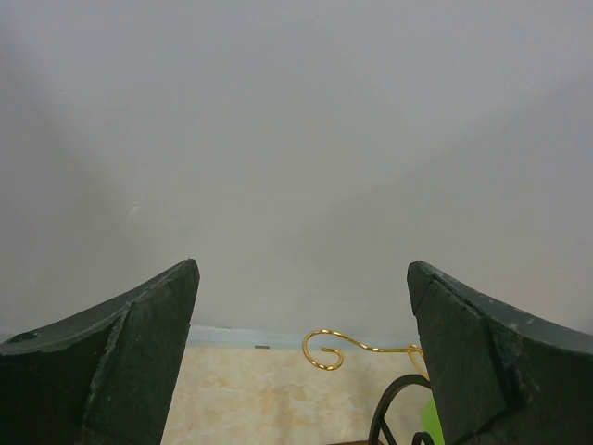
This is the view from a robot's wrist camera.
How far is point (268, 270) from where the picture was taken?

0.581m

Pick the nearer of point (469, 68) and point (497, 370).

Point (497, 370)

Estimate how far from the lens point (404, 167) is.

0.489m

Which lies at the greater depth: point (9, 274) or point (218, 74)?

Point (9, 274)

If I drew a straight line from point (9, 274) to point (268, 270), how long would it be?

0.386m

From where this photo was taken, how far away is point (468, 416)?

0.095m

